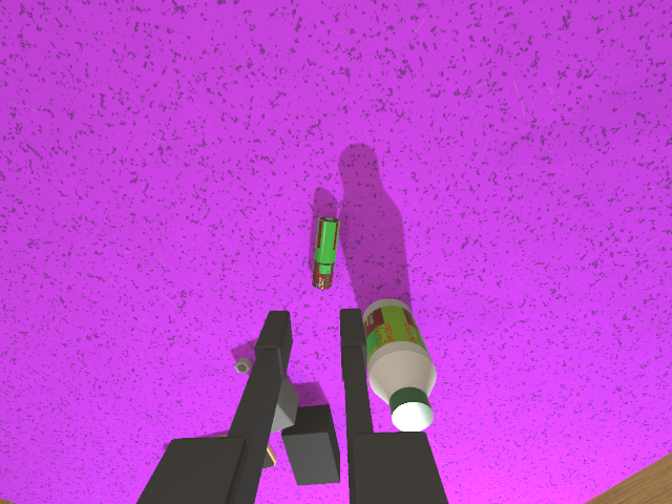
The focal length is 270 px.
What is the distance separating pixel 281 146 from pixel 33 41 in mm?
215

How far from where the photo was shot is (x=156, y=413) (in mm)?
371

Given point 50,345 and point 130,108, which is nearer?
point 130,108

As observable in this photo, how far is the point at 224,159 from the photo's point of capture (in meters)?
0.253

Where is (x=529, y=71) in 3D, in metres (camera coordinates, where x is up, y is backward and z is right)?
(0.147, -0.223, 0.158)

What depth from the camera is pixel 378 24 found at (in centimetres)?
21.5

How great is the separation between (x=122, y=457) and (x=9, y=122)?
0.449m

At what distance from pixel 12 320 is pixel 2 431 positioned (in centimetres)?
21.0

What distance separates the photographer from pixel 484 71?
22.4 cm

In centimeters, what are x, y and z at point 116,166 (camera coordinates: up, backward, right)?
(8.1, -25.8, -20.7)

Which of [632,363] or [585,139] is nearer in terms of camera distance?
[585,139]

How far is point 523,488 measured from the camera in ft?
1.335

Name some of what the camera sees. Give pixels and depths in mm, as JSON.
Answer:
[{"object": "bottle", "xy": [399, 363], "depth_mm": 216}, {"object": "nut", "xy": [240, 366], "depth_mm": 335}, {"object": "battery", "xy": [326, 252], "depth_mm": 260}, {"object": "box", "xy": [313, 446], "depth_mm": 331}]

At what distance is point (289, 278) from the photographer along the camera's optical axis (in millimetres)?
294

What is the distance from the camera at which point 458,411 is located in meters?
0.356

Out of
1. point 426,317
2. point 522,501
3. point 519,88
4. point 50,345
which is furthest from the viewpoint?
point 522,501

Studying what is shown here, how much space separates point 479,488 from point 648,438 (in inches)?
9.14

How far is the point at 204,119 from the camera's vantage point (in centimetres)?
24.1
